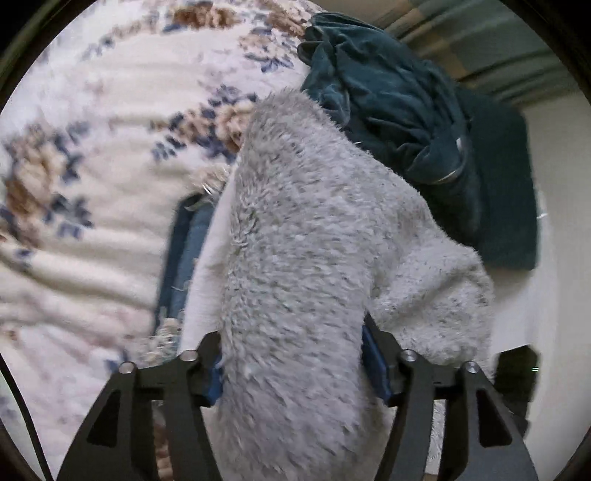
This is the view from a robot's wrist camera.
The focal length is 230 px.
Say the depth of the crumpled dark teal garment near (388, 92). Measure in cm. 39.8 centimetres
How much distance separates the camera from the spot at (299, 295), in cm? 10.5 centimetres
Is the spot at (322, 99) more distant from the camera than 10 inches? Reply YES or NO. YES
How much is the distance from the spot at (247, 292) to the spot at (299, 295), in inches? 1.0 inches
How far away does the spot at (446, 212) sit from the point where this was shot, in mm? 493 millimetres
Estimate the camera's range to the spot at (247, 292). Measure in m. 0.105 metres
